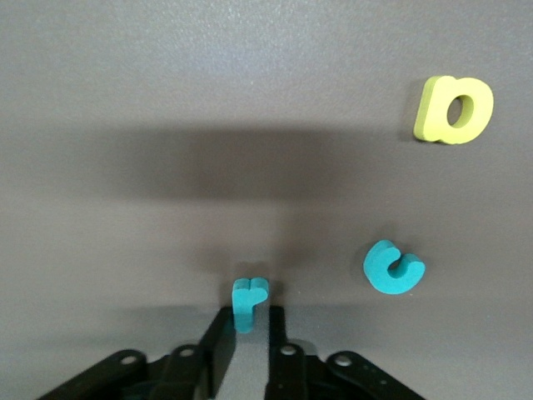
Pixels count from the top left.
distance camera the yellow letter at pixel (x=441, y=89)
11.8 cm.
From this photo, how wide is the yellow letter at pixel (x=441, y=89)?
2.6 cm.
